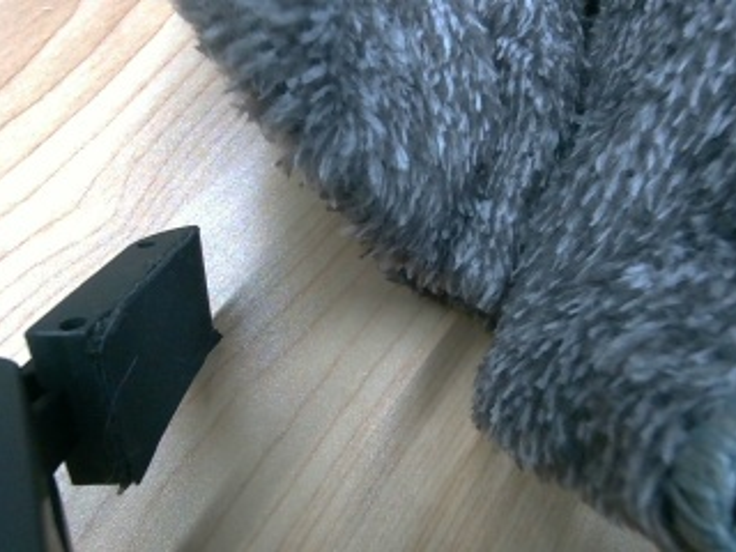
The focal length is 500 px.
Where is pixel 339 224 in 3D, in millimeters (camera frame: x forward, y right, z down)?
(112, -6, -12)

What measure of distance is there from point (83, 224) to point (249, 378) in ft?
0.168

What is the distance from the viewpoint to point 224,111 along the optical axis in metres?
0.124

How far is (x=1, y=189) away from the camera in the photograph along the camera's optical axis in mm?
111

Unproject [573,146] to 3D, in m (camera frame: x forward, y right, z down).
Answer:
(0.075, 0.031, -0.020)

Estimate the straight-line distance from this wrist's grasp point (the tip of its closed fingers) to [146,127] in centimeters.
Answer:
7.8

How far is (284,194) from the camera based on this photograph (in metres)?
0.115

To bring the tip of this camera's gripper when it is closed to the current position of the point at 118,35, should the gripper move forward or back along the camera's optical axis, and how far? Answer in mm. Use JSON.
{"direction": "forward", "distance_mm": 20}

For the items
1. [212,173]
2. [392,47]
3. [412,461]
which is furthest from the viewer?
[212,173]

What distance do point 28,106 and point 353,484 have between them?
0.117 m

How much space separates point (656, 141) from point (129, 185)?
104mm

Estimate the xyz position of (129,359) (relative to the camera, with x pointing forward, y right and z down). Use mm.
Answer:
(56, -27, 9)

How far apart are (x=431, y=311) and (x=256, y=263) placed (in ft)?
0.127

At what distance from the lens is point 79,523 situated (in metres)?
0.085

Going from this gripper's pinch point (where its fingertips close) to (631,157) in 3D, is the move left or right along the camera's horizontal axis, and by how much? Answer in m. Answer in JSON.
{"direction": "right", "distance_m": 0.025}

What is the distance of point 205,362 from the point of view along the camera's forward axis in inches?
3.85

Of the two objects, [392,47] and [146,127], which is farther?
[146,127]

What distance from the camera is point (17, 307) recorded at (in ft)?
0.327

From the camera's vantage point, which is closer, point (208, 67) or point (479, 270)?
point (479, 270)

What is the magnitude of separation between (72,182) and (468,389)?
0.322ft

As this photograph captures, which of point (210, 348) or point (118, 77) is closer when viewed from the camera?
point (210, 348)

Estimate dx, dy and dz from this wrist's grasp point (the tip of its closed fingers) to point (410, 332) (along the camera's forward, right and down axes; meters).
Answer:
(-0.010, -0.002, 0.005)

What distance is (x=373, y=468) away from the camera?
9.1 cm

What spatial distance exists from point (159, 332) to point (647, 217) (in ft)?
0.209

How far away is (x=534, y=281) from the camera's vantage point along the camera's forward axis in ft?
0.230

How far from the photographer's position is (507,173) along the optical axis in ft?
0.240

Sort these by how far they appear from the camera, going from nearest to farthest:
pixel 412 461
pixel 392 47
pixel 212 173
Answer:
pixel 392 47 → pixel 412 461 → pixel 212 173
